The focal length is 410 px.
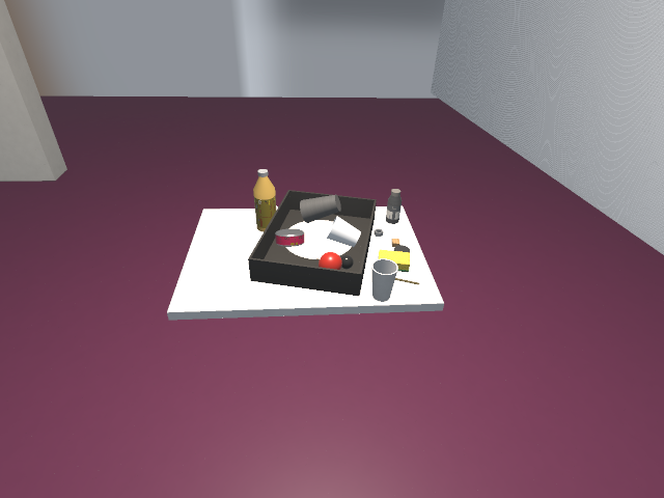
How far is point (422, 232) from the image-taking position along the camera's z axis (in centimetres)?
284.3

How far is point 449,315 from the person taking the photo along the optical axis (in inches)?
86.30

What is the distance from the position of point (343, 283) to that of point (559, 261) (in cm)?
208.1

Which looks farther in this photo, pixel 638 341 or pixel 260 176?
pixel 638 341

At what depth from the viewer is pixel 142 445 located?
1578 millimetres

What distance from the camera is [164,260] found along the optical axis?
251.4 cm

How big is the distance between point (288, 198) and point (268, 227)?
225 mm

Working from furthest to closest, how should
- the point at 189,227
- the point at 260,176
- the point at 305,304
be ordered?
the point at 189,227
the point at 260,176
the point at 305,304

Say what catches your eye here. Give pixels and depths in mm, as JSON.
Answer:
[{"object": "bottle", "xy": [393, 206], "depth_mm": 1351}, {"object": "cup", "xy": [343, 232], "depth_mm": 1184}, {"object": "sponge", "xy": [397, 257], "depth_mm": 1183}, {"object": "can", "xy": [289, 238], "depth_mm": 1167}]

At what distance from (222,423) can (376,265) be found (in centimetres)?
104.7

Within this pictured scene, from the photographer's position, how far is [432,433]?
5.414 feet

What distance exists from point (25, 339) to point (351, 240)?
1.78 meters

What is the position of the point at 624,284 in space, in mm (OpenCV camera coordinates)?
(1723, 211, 2442)

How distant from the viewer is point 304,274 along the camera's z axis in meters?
1.08

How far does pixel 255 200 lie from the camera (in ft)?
4.18

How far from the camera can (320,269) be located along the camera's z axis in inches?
41.82

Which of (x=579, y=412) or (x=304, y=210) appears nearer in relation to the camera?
(x=304, y=210)

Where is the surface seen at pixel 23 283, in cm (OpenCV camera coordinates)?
(-172.4, 19.4, 231.2)
